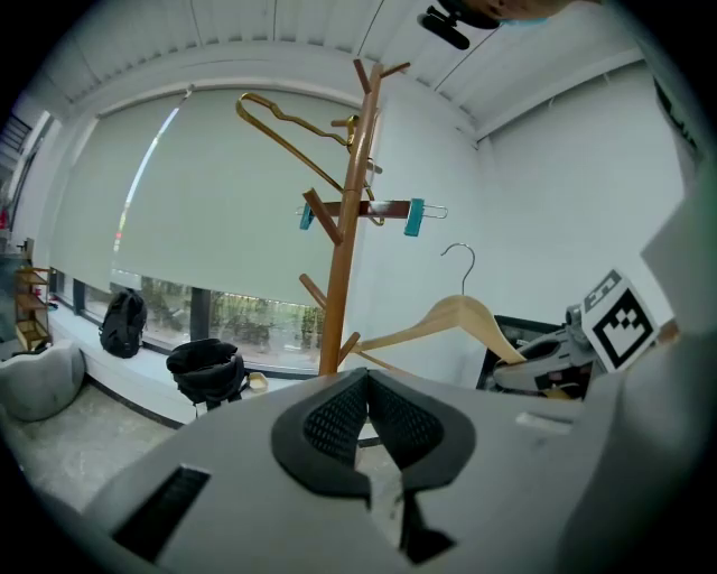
What depth does the camera see pixel (391,305) at?
A: 91.3 centimeters
B: 194.6 centimeters
A: 91.3 centimeters
Is the distance from the camera to pixel (387,164) greater than the distance to pixel (346,205)?
A: Yes
B: No
A: Yes
Report the depth value at pixel (430,181).
A: 37.5 centimeters
B: 100.8 centimeters
C: 61.5 centimeters
B: 100.8 centimeters
I want to know how far pixel (382,190) is from the camera.
A: 89.8 centimeters
B: 45.6 centimeters
A: 89.8 centimeters
Does pixel (261,278) lie beyond 38 centimeters of the camera?
A: No
B: Yes
B: Yes
How far is pixel (408,251) from me, looking through this camera?
A: 148.5 centimeters
B: 94.5 centimeters
C: 233.2 centimeters
D: 366.3 centimeters
B: 94.5 centimeters
dist pixel (346,205) to pixel (408,251)?
A: 360.6 centimeters
B: 74.8 centimeters
C: 791.7 centimeters
D: 164.3 centimeters
B: 74.8 centimeters
how far pixel (387,164) from pixel (391,305)
A: 48.7 centimeters
B: 86.2 centimeters
B: 86.2 centimeters
